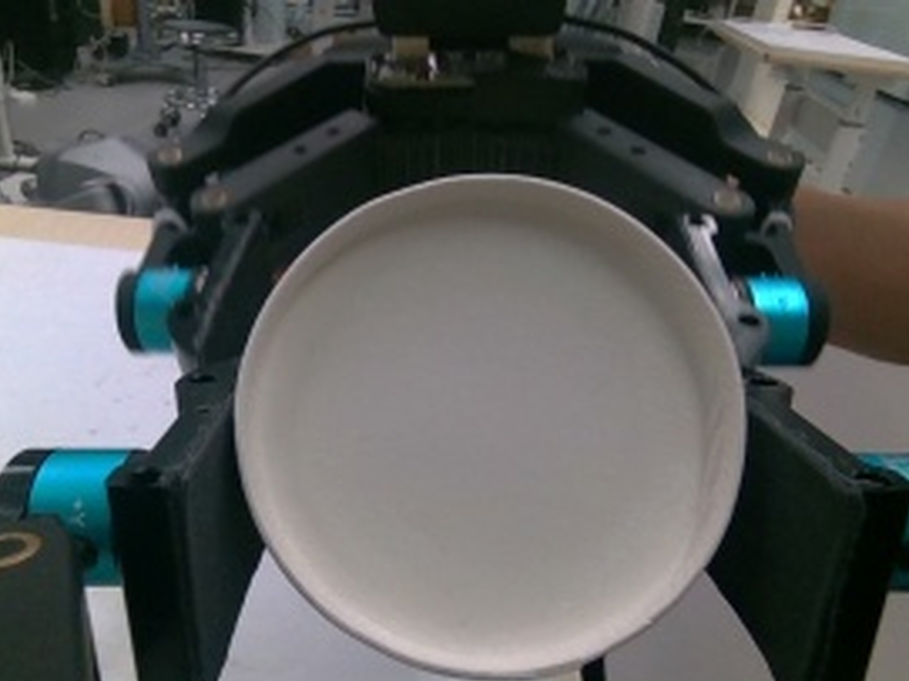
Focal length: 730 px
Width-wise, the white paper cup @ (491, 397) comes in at 2 inches.
